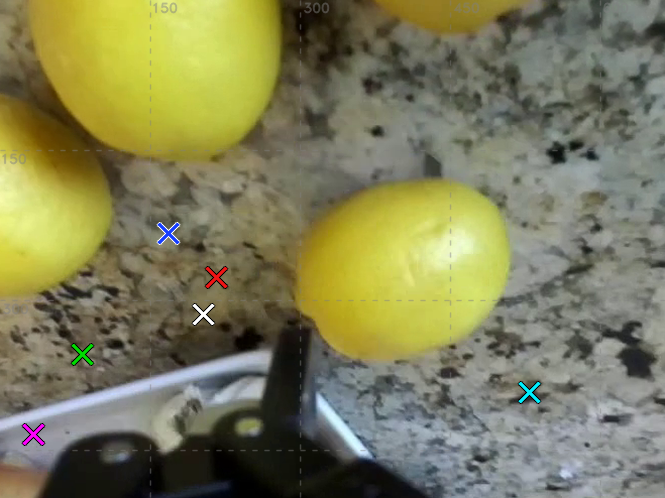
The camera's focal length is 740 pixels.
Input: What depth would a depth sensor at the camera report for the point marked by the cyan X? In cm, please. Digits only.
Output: 32.1
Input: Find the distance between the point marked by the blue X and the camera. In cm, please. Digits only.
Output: 27.6
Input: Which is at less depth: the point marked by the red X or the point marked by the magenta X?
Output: point marked by the red X
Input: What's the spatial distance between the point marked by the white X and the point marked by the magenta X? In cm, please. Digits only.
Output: 11.3
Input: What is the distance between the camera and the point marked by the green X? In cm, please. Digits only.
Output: 33.3
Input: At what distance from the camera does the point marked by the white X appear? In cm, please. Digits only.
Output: 30.5
